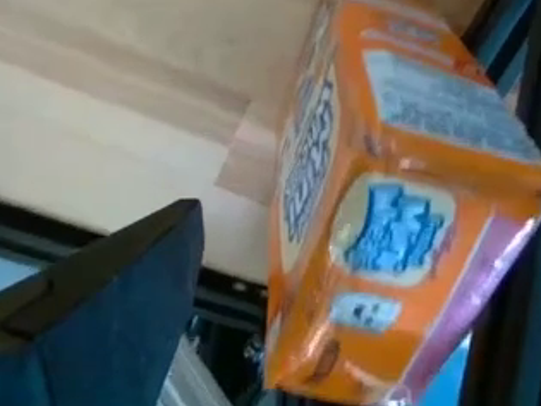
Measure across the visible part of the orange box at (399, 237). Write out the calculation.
Physical span ≈ 10.7 cm
Opposite edges: (355, 405), (454, 33)
Span in the image = sqrt((454 - 355)^2 + (405 - 33)^2) = 385 px
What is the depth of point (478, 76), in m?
0.147
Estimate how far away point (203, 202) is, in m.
0.252
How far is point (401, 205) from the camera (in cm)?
10.3
